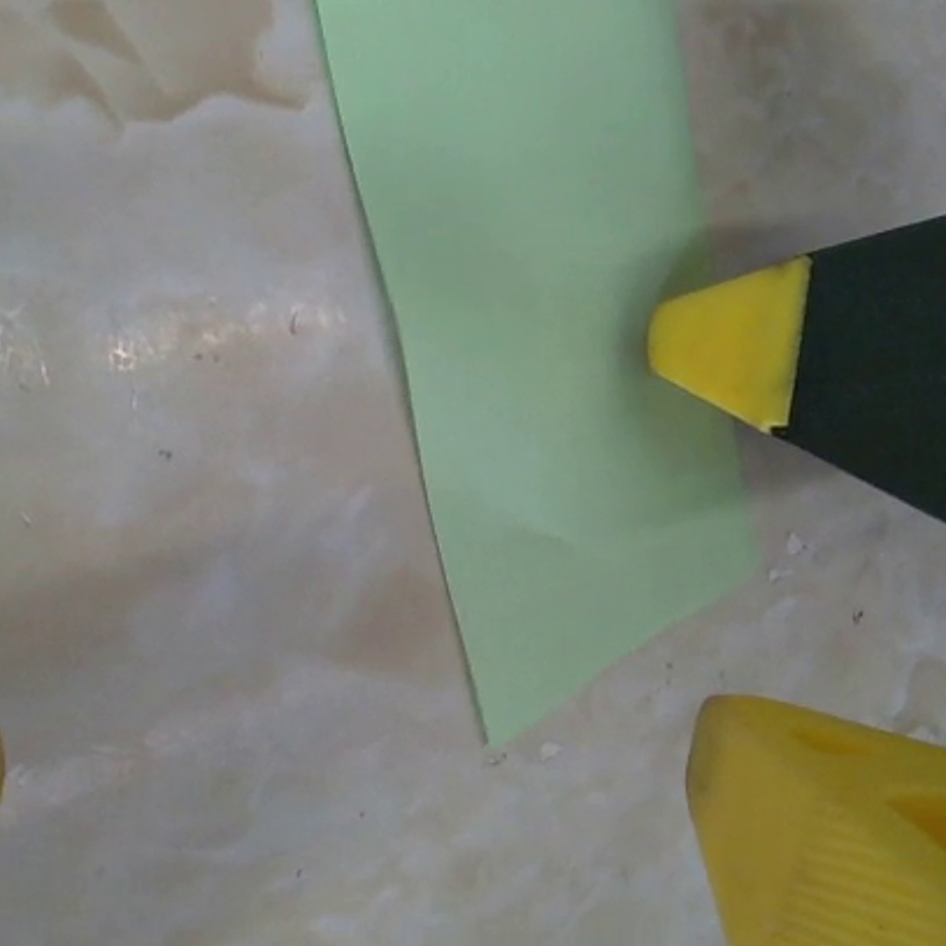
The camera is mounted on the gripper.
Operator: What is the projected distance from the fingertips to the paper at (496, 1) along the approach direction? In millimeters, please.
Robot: 139mm
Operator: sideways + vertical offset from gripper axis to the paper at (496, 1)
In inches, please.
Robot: Right by 1.2in; up by 2.5in
